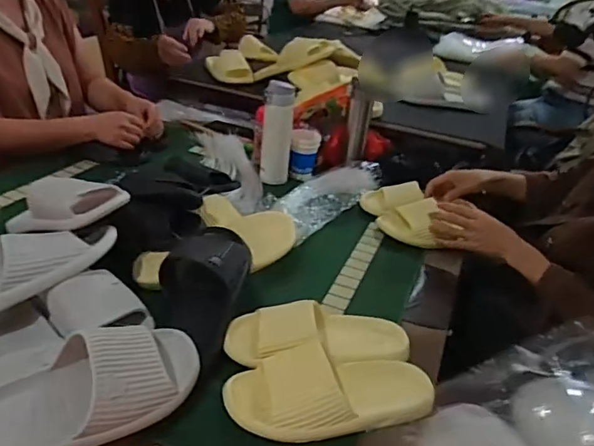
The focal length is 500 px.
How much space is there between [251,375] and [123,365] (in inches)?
6.08

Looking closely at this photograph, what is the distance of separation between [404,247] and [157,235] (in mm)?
461

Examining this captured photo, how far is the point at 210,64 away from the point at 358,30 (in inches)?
54.10

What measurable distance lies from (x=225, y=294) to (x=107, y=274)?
0.18 meters

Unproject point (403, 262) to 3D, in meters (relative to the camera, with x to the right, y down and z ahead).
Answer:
(0.193, 0.071, 0.916)

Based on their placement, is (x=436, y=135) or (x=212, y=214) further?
(x=436, y=135)

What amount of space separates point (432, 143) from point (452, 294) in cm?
56.1

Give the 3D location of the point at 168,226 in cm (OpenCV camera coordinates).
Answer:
(-20.3, 0.5, 79.7)

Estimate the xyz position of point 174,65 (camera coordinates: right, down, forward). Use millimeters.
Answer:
(-355, -457, 1463)

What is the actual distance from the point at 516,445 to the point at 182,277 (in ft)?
1.44

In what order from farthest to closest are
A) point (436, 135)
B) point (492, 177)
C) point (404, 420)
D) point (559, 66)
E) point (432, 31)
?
point (432, 31) → point (559, 66) → point (436, 135) → point (492, 177) → point (404, 420)

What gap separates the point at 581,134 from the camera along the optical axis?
1.56m

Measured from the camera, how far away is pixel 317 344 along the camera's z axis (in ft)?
2.04

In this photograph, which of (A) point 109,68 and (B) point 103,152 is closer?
(B) point 103,152

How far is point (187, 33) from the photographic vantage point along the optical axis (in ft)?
5.69

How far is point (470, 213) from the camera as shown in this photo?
3.063ft

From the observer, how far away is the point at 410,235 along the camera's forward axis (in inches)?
38.12

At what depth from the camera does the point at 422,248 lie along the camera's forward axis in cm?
97.4

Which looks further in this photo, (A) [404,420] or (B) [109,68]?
(B) [109,68]

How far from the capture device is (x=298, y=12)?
2632mm

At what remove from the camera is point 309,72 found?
4.619 ft

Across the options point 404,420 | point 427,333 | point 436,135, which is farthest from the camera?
point 436,135

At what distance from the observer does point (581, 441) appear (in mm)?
465
